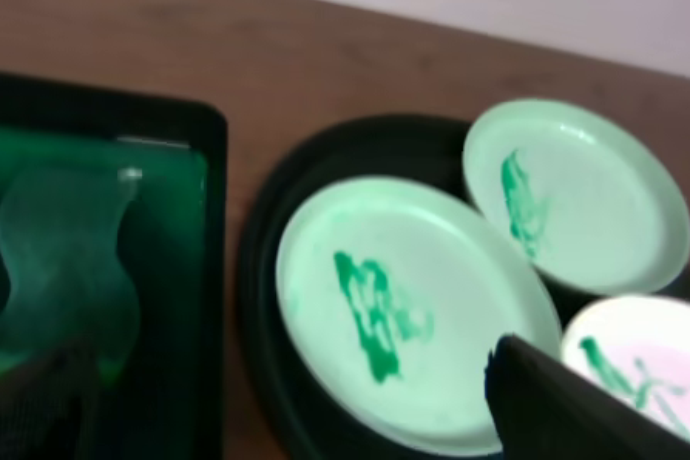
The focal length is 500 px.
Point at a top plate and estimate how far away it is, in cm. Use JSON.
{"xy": [573, 189], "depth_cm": 42.0}
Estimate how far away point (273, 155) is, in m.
0.395
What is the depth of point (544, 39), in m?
0.654
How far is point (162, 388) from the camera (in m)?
0.253
